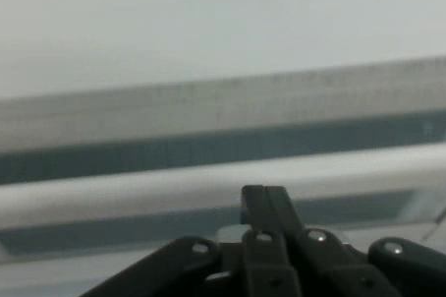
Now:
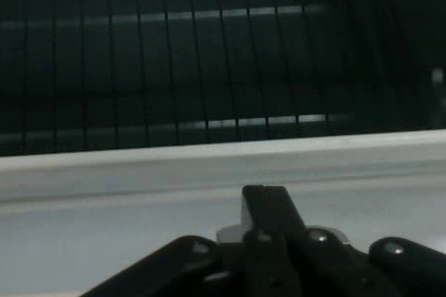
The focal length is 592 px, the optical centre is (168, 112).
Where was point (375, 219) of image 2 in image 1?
hidden
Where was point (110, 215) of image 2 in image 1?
hidden
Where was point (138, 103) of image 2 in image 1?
hidden
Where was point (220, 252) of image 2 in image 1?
on the gripper
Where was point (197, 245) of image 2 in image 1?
on the gripper
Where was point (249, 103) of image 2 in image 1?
hidden
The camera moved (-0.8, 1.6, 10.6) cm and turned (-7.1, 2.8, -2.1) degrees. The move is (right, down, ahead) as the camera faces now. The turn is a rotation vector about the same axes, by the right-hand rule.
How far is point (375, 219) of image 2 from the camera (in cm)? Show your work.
Match in image 1: hidden, so can't triangulate
Depth by eye ≈ 44.6 cm
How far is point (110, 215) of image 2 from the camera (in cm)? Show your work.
Match in image 1: hidden, so can't triangulate
Depth by eye ≈ 44.6 cm
